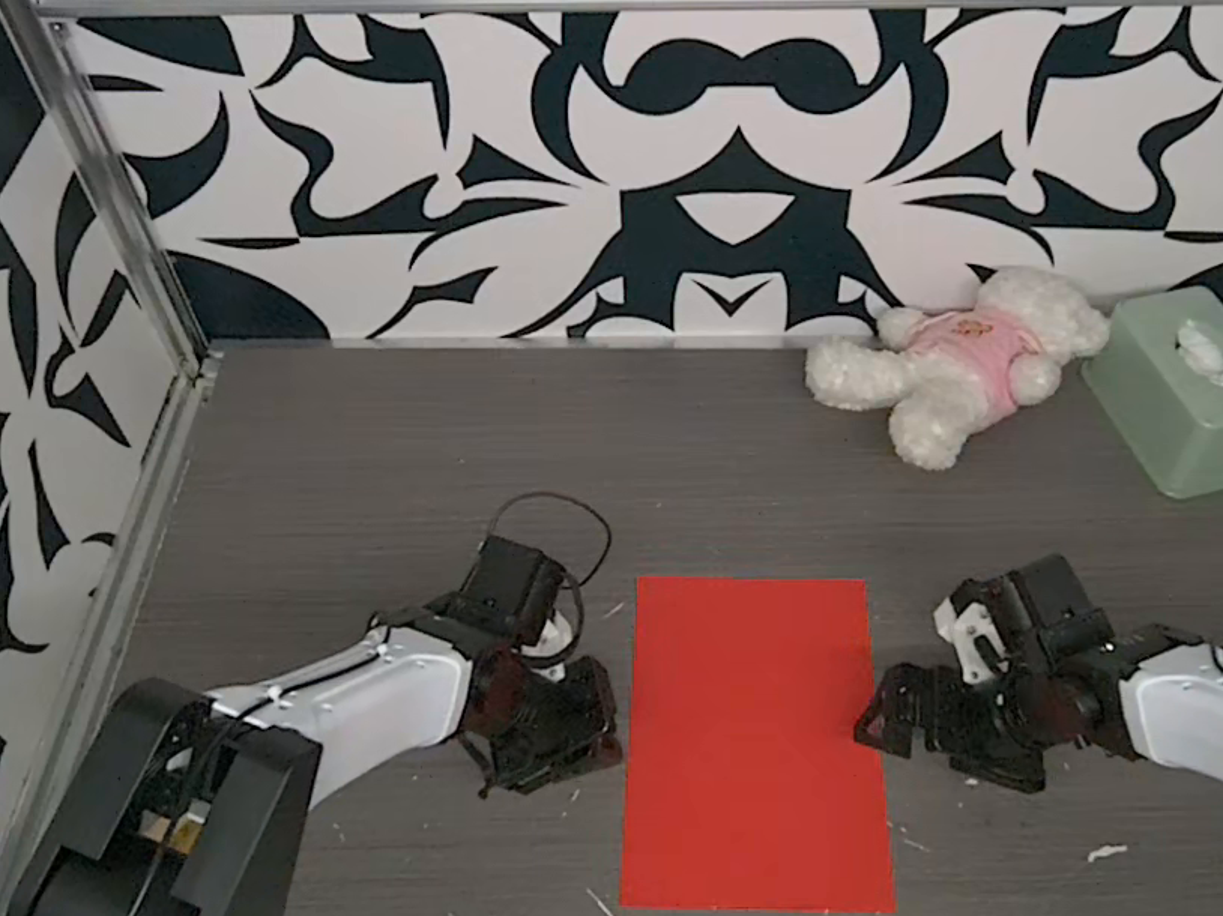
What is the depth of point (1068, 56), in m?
1.017
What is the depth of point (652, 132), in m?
1.067
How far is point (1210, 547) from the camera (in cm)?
108.1
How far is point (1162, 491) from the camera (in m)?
1.107
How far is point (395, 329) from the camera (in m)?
1.245
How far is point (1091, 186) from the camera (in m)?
1.122
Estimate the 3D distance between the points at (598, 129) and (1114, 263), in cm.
55.2
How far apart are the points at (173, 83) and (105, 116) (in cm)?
7.8
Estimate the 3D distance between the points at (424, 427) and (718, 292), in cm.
34.5
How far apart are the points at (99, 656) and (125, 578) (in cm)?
8.7
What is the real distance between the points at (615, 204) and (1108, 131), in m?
0.476
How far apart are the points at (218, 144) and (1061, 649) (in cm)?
86.9
